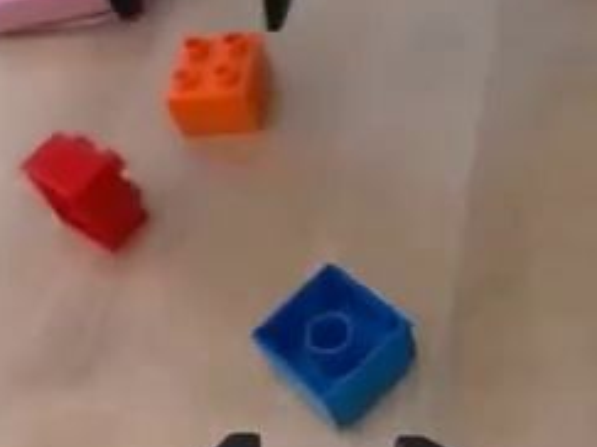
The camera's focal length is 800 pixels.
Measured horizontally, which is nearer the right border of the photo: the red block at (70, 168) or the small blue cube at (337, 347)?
the small blue cube

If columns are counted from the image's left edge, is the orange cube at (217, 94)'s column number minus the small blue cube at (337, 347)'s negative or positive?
negative

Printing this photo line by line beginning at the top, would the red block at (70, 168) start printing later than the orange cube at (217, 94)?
yes

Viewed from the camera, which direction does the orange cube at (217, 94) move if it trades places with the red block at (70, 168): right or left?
left

